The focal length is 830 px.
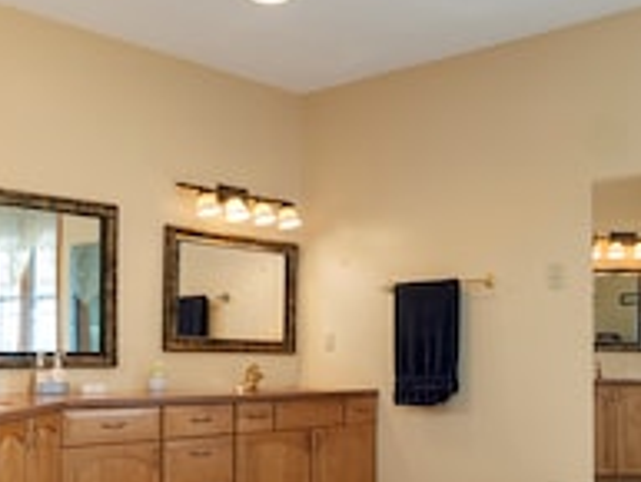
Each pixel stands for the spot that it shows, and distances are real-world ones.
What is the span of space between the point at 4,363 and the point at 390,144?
2322mm

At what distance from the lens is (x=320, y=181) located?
5.10 m

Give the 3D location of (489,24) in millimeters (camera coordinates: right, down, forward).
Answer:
(833, -998, 4127)

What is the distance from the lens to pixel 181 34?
4337 mm

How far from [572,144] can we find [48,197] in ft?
8.11

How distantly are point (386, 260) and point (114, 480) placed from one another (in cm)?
196

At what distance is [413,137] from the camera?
4.69 meters

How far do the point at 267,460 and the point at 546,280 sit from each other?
165 centimetres

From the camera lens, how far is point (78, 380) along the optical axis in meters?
4.03

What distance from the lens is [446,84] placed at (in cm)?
458

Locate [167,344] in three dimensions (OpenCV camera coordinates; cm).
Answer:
(-77, 56, 439)

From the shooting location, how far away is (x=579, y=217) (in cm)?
398

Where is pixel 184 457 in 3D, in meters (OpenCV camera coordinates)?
(-0.61, 1.00, 3.77)

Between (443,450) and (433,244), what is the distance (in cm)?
111

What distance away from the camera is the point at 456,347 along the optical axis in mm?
4295

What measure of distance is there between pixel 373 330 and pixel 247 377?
759 mm

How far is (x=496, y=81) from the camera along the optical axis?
438 cm

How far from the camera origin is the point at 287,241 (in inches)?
200
